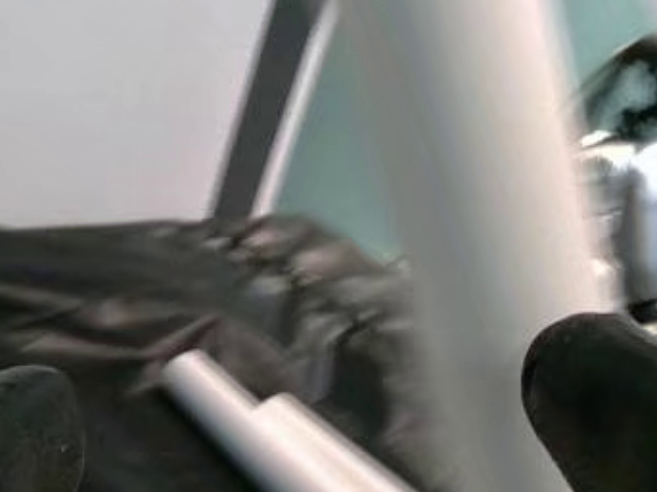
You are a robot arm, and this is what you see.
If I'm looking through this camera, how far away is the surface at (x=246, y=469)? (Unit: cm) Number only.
38
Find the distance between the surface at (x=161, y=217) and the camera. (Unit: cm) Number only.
78
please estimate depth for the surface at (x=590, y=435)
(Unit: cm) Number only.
9
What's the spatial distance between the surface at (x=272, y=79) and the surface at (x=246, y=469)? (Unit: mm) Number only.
508
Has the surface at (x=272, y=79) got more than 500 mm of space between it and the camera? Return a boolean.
true
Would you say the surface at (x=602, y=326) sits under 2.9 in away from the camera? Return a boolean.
false
